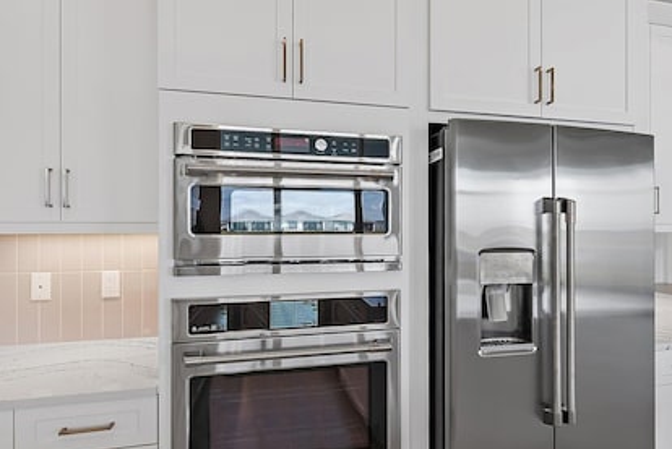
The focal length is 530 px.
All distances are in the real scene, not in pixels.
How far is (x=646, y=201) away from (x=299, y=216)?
1.38 meters

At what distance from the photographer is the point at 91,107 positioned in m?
2.07

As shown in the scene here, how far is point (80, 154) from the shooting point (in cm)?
206

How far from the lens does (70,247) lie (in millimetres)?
2405

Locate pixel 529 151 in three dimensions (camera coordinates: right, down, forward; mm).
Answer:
(717, -269, 1907)

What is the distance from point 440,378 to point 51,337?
1669 millimetres

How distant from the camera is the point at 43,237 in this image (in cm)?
238

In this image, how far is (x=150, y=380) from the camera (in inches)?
73.3

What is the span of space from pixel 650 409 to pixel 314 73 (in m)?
1.85

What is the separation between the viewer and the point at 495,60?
2.03 m

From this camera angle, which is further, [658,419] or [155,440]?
[658,419]

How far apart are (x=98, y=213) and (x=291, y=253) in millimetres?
802

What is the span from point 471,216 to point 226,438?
1117 mm

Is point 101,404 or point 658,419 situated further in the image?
point 658,419

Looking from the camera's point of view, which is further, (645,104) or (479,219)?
(645,104)

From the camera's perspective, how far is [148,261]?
2.48 meters

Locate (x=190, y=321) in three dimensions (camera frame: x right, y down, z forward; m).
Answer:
(-0.46, 0.31, 1.73)

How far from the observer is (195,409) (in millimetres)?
1733

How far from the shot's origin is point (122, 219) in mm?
2086

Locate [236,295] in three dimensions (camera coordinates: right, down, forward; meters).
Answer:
(-0.32, 0.23, 1.76)

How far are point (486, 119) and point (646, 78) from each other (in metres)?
0.84
